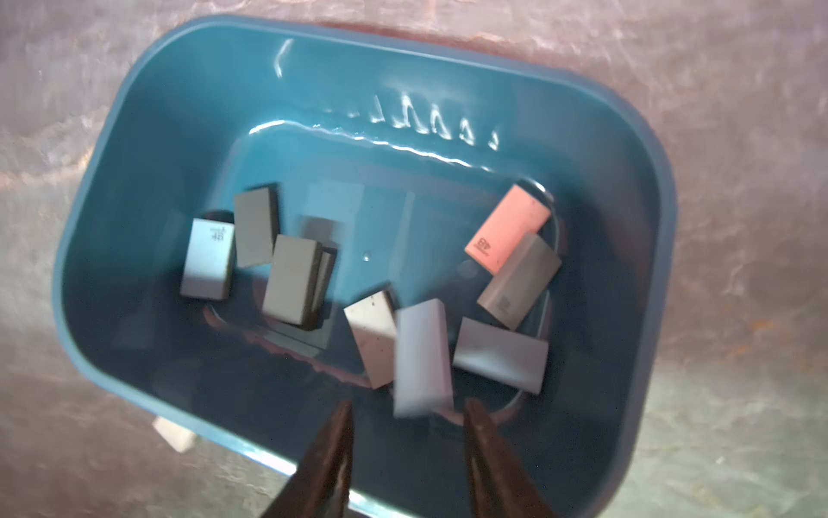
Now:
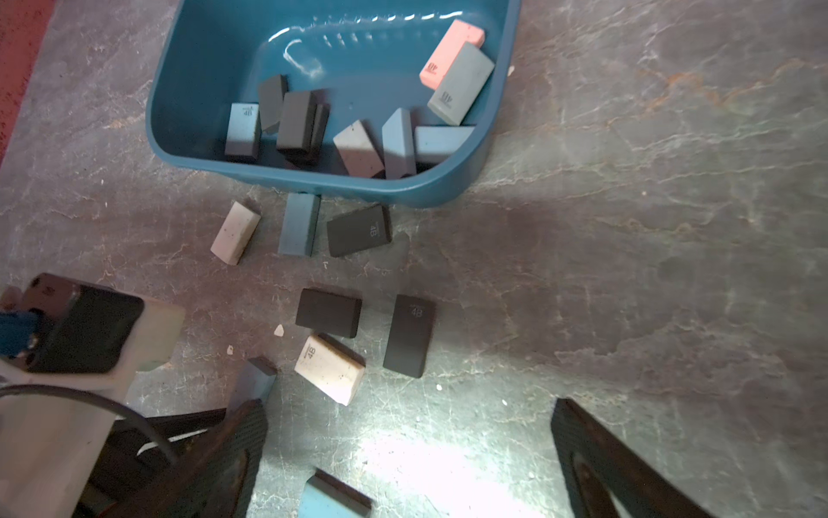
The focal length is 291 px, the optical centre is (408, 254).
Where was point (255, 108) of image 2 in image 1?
[229, 230]
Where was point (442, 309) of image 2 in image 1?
out of view
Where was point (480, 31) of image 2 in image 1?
[546, 212]
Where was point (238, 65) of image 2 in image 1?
[205, 163]
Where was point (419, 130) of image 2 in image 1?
[463, 330]
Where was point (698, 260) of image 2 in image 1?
out of view
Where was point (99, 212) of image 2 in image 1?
out of view
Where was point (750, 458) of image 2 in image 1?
out of view
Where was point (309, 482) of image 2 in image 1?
out of view
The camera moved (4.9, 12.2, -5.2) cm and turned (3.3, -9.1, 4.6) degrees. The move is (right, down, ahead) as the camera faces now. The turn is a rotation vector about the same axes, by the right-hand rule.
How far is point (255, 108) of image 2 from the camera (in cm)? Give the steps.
Match in image 1: (229, 230)
Lens distortion: small, but non-square pixels can throw off triangulation
Estimated depth ~ 25.0 cm
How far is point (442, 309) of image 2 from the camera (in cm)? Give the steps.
Match in image 1: out of view, so can't triangulate
Estimated depth ~ 18.8 cm
